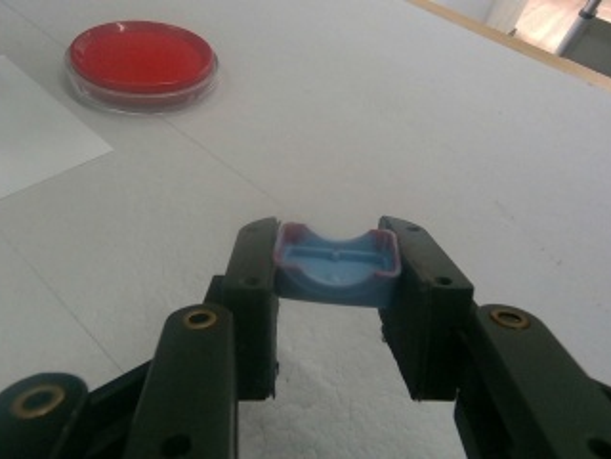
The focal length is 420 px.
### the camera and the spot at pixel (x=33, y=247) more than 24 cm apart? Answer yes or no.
No

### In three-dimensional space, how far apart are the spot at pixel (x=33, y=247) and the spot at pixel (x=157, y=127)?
8.6 cm

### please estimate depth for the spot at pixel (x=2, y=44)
23.0 cm

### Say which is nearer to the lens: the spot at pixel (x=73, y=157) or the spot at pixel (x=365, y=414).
The spot at pixel (x=365, y=414)

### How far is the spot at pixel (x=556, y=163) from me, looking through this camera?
25.2 cm

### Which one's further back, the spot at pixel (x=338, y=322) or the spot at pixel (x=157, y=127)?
The spot at pixel (x=157, y=127)

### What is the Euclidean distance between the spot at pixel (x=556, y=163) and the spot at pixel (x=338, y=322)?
18.6 cm

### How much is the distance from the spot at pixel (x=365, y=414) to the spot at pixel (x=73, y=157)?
16.0 cm

